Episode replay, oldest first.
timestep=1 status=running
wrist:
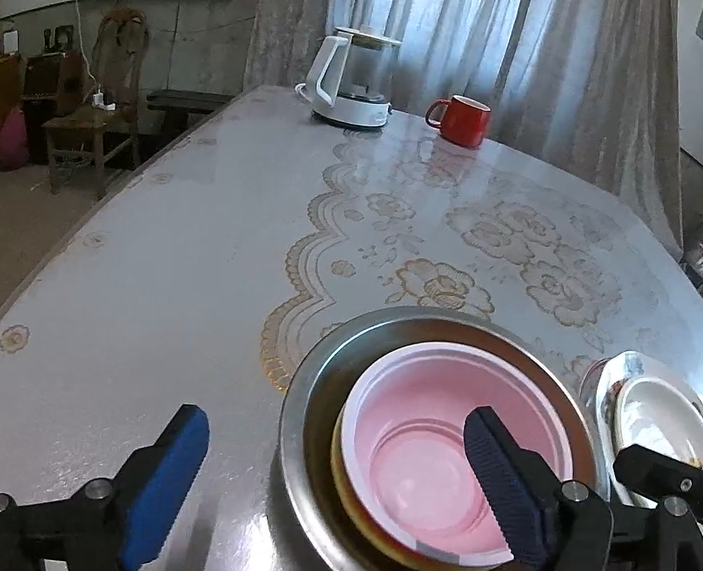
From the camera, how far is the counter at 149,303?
~24.8 cm
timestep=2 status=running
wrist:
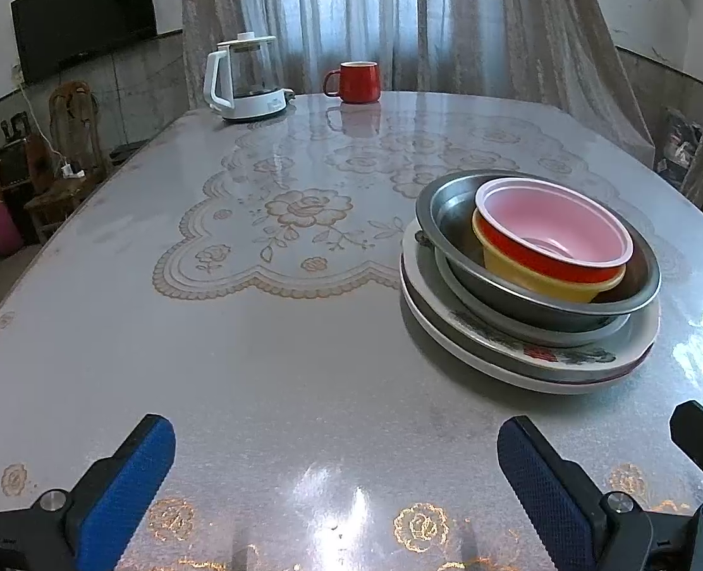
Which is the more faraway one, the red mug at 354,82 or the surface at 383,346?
The red mug at 354,82
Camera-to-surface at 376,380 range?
~22.9 cm
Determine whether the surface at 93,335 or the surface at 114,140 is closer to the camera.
The surface at 93,335
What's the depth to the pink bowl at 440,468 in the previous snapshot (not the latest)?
~18.7 cm
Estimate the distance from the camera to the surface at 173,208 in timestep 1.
~34.1 cm
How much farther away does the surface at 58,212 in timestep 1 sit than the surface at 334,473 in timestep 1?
~137.2 cm
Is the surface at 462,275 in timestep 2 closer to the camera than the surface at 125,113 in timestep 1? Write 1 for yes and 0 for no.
1
